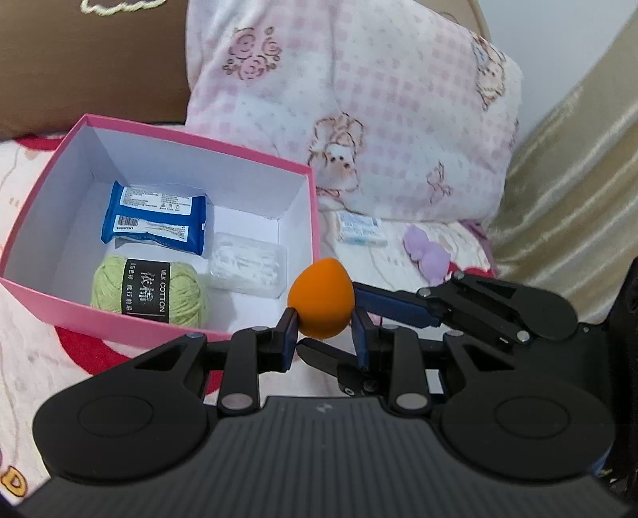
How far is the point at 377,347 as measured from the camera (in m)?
0.106

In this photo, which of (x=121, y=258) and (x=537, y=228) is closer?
(x=121, y=258)

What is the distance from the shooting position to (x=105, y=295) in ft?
0.643

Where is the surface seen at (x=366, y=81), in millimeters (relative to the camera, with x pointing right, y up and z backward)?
(63, 231, -372)

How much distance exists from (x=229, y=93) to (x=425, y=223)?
0.414 m

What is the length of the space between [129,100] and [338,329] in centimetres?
40.4

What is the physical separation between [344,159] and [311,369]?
0.916ft

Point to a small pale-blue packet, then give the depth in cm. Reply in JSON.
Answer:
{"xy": [362, 229], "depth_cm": 44.0}

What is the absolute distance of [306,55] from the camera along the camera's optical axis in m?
0.321

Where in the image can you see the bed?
(24, 351)

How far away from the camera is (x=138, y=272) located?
0.720ft

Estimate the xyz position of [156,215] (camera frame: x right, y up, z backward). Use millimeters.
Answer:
(-190, 35, -305)

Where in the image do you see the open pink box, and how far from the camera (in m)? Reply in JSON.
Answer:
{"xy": [311, 207], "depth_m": 0.315}

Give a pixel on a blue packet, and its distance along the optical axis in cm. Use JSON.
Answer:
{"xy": [155, 217], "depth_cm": 30.4}

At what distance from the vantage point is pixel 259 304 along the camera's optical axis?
33.6 centimetres

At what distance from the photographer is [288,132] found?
36.2 cm

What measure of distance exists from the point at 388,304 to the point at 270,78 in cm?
31.0

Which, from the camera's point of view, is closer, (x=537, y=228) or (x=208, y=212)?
(x=208, y=212)

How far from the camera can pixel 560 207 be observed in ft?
2.259

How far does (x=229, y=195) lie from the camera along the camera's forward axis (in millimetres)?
363

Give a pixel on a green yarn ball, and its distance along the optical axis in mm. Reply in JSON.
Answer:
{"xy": [145, 295], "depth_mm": 212}

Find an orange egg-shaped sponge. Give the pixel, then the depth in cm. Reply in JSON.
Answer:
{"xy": [321, 303], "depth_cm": 14.9}

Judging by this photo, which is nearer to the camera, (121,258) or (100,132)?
(121,258)
